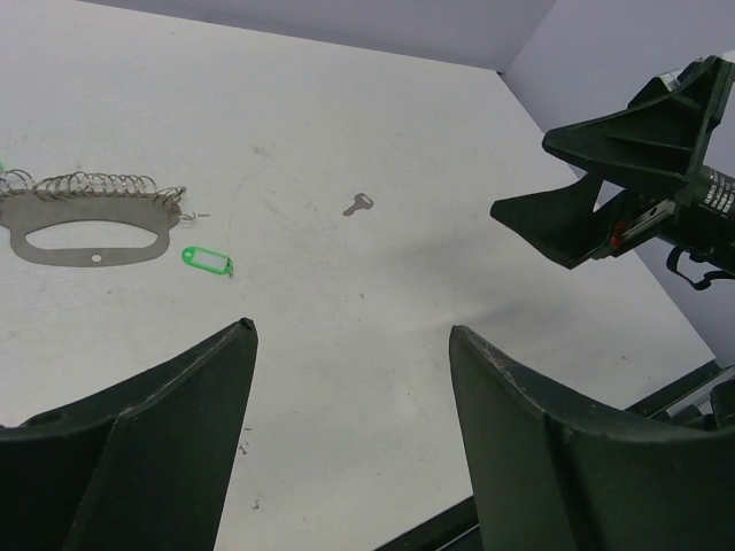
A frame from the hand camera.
- Would point (400, 46) be farther from the viewpoint than point (546, 439)?
- Yes
- At what distance from the camera does point (667, 396) appear, in cm?
- 61.3 cm
- Next, the distance between point (400, 46) and the small bare silver key at (358, 206). [cm]
- 44.1 cm
- Tell me the distance between the camera and point (287, 325). [cm]
- 43.7 cm
- Which is farther from the spot the photo was taken from, point (180, 233) or the small bare silver key at (358, 206)?
- The small bare silver key at (358, 206)
- Which is closest to the camera between point (648, 354) and point (424, 299)?
- Point (424, 299)
- Find the real distance, not the image one, between point (180, 233) and point (546, 439). [cm]
- 43.6 cm
